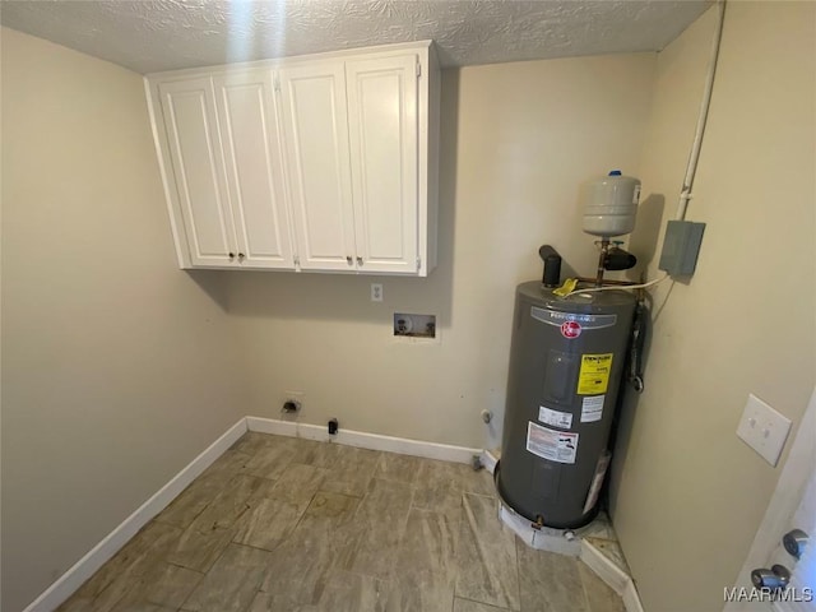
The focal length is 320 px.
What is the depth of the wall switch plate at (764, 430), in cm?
77.6
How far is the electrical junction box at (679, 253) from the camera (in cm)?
108.8
